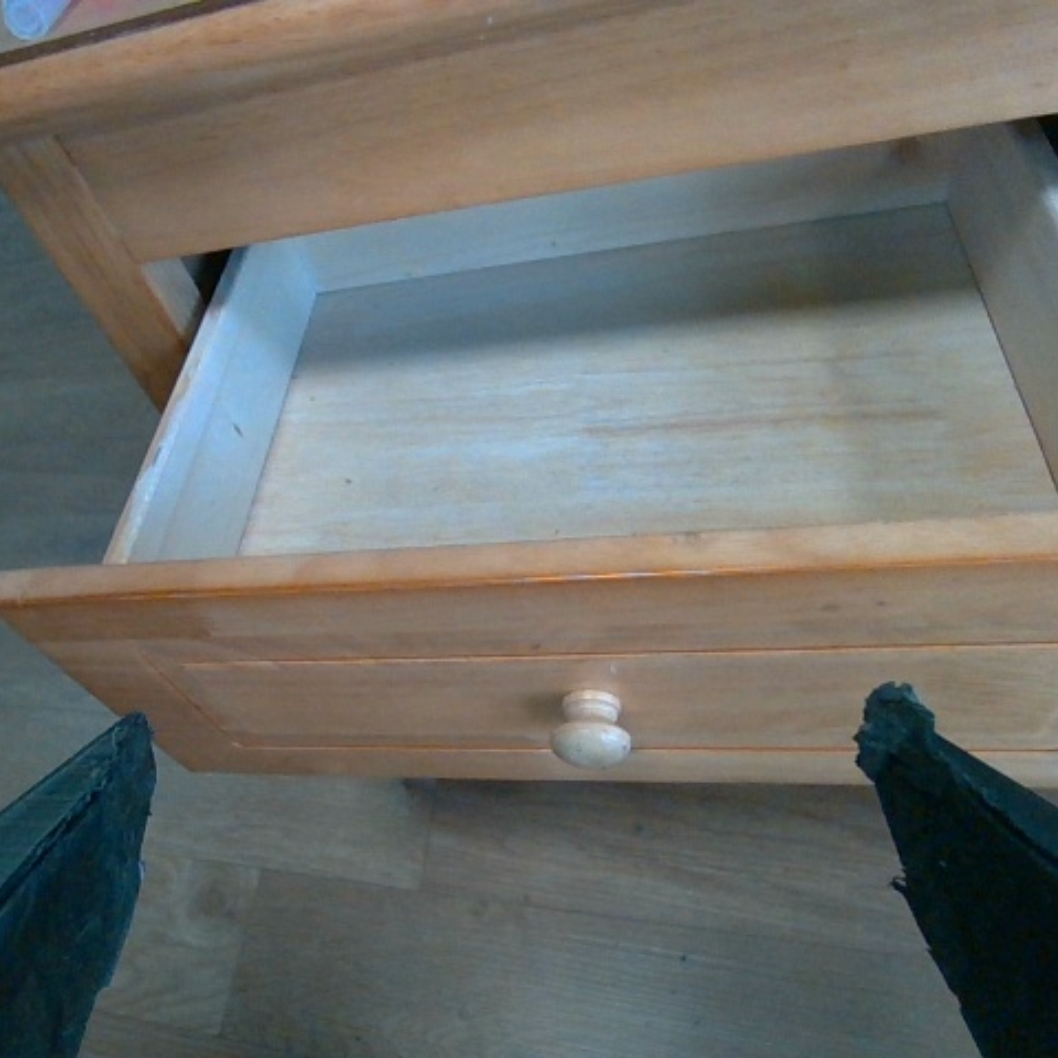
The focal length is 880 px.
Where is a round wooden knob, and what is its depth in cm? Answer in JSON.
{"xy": [587, 739], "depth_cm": 26.4}
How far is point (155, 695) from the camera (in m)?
0.321
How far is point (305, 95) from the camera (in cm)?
30.2
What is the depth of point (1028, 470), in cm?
33.1
